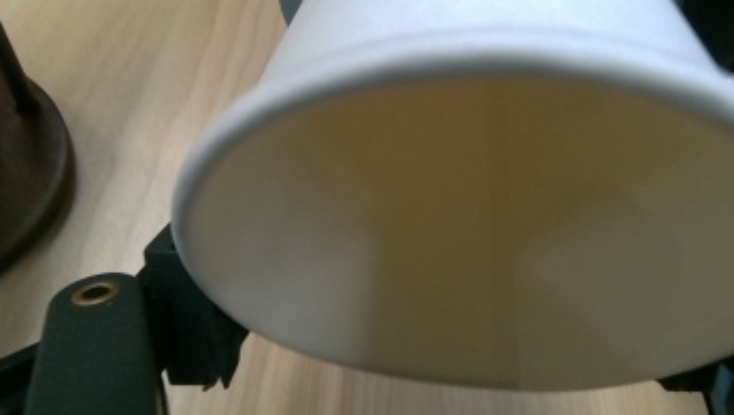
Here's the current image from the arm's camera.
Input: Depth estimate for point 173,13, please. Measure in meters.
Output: Approx. 0.231 m
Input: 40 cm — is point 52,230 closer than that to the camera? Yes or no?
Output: Yes
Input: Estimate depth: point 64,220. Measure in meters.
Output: Approx. 0.168 m
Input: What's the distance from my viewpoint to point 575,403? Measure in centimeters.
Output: Approx. 17.8 cm
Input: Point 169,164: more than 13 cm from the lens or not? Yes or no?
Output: Yes
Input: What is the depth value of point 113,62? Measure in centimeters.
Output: Approx. 20.8 cm
